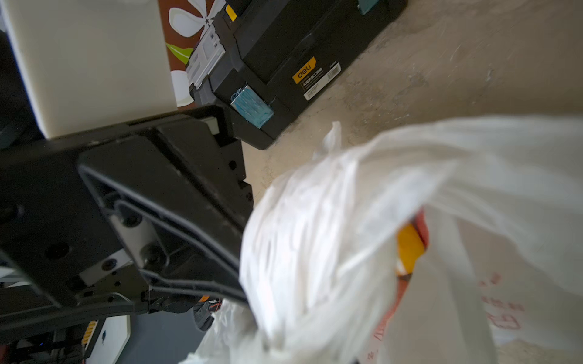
Query: Need depth of the spot at (174, 176) from the camera.
Result: 6.9 cm
Query: distance camera the spot at (160, 277)
Result: 8.8 cm
Query: How far back from the lens is the spot at (114, 304)?
Result: 27.9 cm
